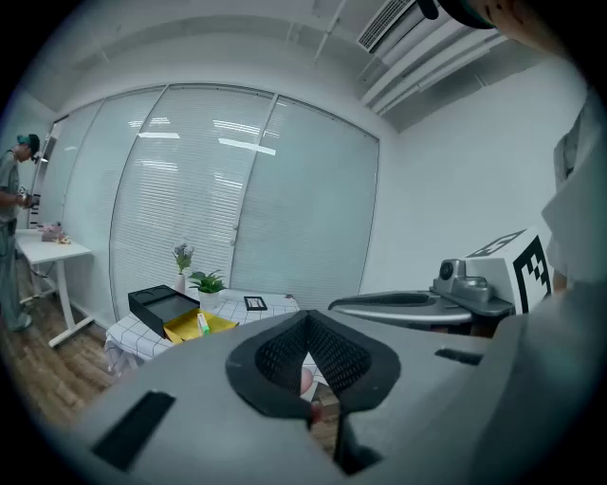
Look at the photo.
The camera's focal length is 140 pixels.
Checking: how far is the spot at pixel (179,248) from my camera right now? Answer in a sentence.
I'd say 61.4 cm.

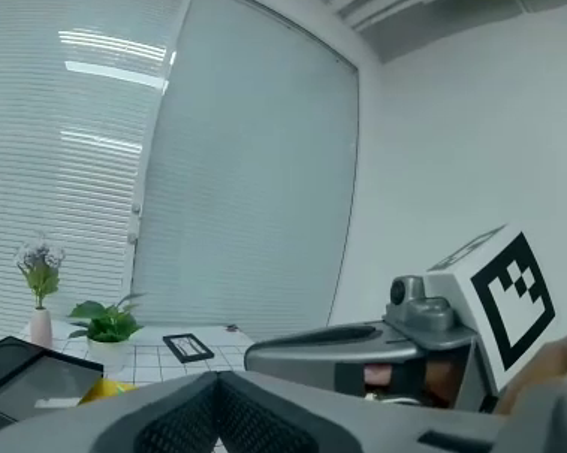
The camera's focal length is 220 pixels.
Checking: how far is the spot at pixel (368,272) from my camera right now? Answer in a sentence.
I'd say 123.8 cm.

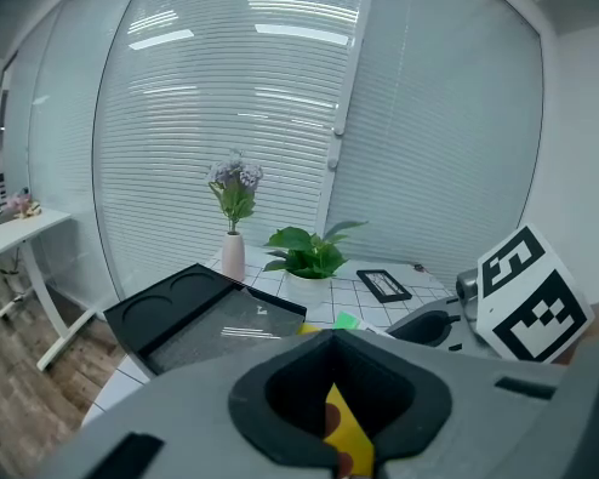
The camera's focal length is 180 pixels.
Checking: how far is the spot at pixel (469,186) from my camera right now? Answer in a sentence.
I'd say 55.5 cm.

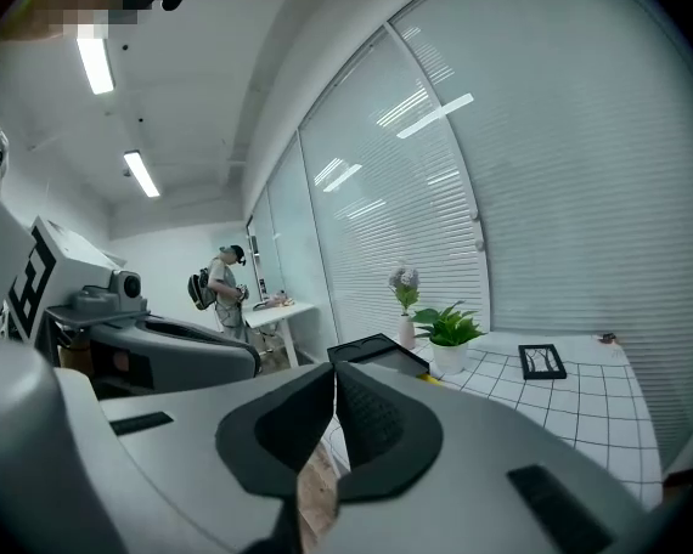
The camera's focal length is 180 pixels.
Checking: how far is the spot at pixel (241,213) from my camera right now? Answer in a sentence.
I'd say 385.7 cm.

